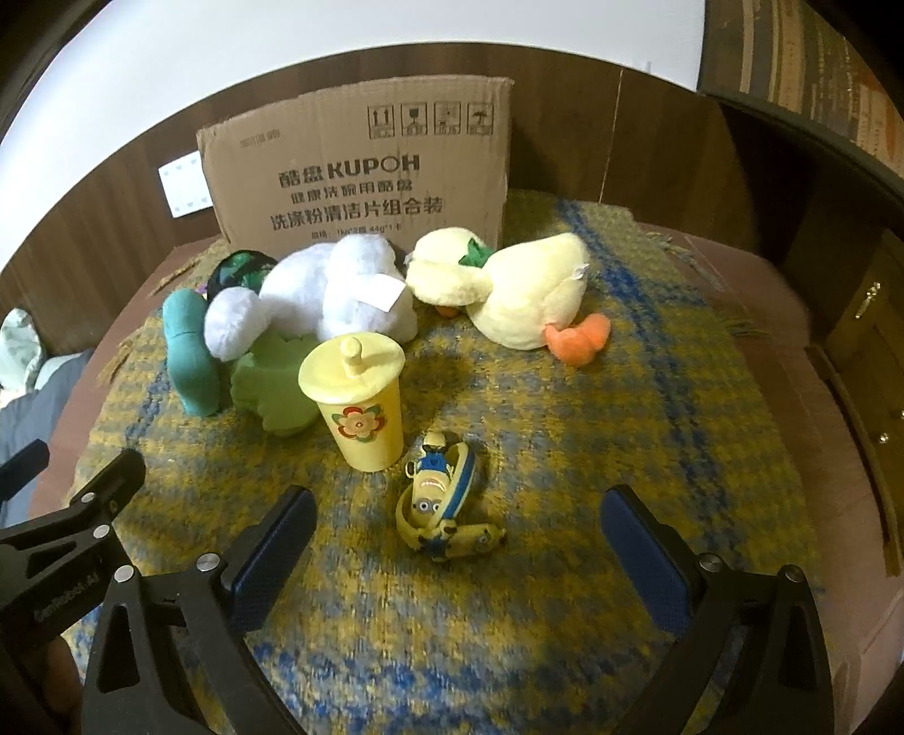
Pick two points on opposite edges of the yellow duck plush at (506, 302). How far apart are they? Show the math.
Real size ≈ 5.9 cm
Edges: (495, 342), (524, 242)
Size in the image = √((524 − 495)² + (342 − 242)²) = 104 px
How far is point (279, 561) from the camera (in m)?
0.07
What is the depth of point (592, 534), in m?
0.14
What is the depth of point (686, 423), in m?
0.17
